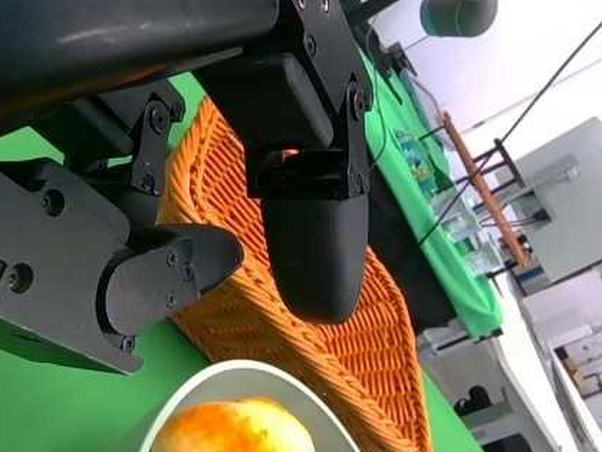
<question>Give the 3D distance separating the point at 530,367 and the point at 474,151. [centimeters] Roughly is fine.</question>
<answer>Just about 86 cm.</answer>
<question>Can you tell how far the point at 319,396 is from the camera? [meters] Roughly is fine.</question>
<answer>Estimated at 0.37 m.</answer>
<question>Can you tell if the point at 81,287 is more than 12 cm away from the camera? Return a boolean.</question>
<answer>False</answer>
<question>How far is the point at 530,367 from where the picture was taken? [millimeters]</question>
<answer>1525 mm from the camera.</answer>
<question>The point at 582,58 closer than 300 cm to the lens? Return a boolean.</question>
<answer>True</answer>
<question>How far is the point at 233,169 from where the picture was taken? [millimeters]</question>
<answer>I'd say 468 mm.</answer>
